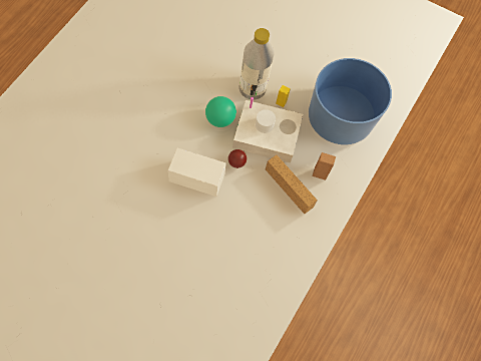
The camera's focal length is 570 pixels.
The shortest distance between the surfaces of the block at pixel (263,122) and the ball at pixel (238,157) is 12 millimeters.
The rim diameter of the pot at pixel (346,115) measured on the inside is 150 millimeters.
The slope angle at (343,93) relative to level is 0 degrees.
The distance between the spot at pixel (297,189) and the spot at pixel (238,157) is 135 millimeters.
